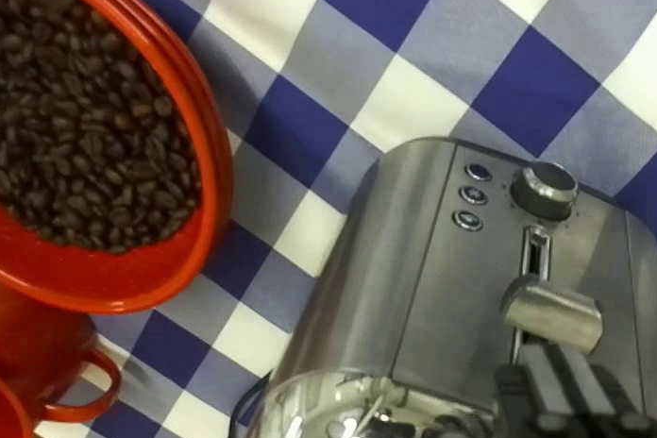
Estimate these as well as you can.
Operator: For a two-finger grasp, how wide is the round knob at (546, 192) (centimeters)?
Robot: 2.6 cm
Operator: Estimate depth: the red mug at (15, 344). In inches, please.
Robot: 14.9 in
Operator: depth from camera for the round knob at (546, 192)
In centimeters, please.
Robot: 28.2 cm
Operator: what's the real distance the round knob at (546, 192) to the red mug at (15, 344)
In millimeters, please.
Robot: 297 mm
